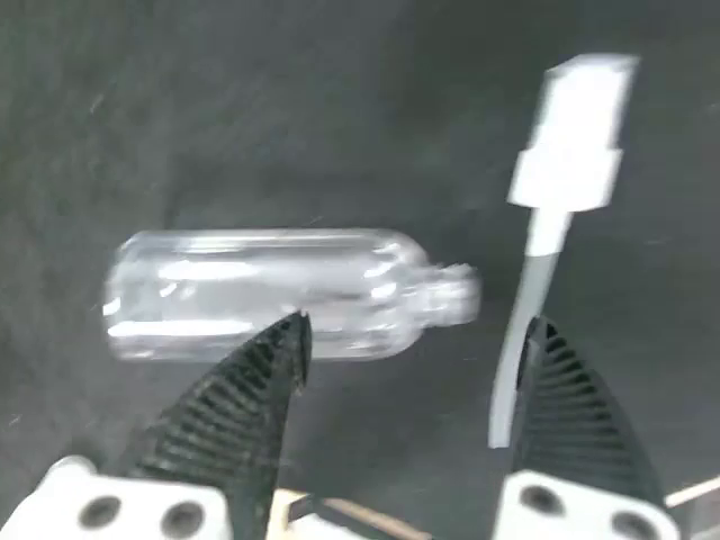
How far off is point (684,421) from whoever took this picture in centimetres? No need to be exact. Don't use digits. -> Twenty centimetres
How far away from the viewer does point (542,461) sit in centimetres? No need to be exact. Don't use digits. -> Eight centimetres
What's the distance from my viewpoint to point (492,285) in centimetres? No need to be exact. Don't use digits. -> Nineteen centimetres
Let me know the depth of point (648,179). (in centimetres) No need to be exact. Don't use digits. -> Seventeen centimetres
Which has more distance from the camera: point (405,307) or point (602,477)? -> Point (405,307)
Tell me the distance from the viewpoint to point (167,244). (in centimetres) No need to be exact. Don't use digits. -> Eighteen centimetres
